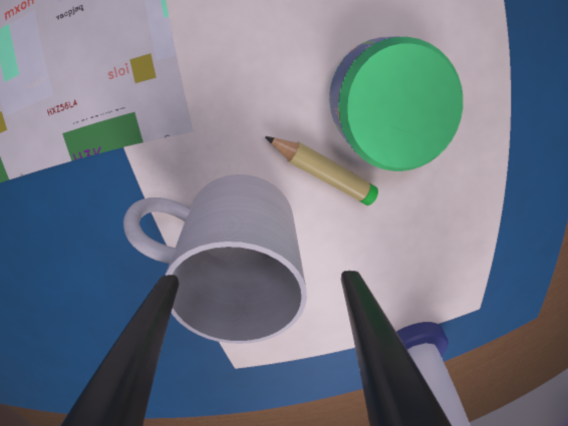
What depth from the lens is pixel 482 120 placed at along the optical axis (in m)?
0.212

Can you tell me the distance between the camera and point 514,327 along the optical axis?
14.56 inches

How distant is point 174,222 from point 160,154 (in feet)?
0.183

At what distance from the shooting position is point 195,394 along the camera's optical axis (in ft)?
1.244

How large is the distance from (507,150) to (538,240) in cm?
14.5

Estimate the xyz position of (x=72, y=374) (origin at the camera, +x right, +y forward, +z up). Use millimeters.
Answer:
(-314, 360, -246)

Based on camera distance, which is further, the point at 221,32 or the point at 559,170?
the point at 559,170

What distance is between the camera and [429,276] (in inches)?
11.33

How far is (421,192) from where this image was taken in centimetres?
24.0

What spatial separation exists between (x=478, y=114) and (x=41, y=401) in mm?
816

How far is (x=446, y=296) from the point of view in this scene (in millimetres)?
306

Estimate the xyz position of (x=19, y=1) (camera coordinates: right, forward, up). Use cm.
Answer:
(-19.3, 13.7, 15.5)

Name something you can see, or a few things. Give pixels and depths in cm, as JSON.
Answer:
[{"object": "marker", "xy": [326, 169], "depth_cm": 20.9}, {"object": "mug", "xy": [230, 276], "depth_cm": 24.2}, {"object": "can", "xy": [396, 101], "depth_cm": 16.9}]

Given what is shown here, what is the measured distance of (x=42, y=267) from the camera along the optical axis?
25.8cm

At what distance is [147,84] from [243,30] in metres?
0.072

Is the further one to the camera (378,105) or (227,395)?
(227,395)

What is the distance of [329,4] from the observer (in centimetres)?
16.8
